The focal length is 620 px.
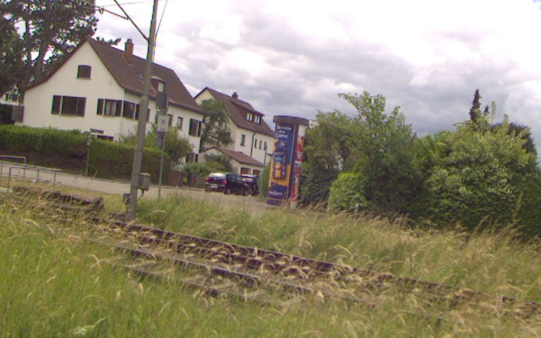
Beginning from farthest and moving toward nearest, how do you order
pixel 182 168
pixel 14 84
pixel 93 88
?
pixel 14 84, pixel 182 168, pixel 93 88

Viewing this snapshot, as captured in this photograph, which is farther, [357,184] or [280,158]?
[280,158]

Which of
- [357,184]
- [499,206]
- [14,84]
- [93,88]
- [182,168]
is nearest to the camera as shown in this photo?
[499,206]

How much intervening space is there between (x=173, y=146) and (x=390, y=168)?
2580 cm

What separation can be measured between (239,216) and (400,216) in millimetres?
6301

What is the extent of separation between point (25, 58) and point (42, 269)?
2652 inches

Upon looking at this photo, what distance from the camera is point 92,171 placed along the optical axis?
39755 millimetres

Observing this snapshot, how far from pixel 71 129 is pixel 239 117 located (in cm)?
2242

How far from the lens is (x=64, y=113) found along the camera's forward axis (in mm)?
50187

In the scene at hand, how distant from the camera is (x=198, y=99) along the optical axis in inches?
2653

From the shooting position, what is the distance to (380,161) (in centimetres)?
2190

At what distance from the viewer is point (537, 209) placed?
19337 mm

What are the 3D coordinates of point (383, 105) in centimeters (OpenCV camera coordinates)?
(405, -218, 2190)

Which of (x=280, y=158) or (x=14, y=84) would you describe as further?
(x=14, y=84)

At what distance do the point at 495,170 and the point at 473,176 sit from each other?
0.73 meters

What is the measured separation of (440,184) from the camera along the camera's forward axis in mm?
21170

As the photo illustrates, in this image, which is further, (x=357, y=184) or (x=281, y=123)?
(x=281, y=123)

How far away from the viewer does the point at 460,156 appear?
2105cm

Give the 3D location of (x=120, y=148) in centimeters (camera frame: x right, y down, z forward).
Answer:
(-960, -124, 4001)

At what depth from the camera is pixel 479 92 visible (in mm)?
64642

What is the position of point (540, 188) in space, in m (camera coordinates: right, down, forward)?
(8.84, 0.60, 19.78)

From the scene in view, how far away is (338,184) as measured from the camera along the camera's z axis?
24905mm

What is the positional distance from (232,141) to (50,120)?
62.8 feet
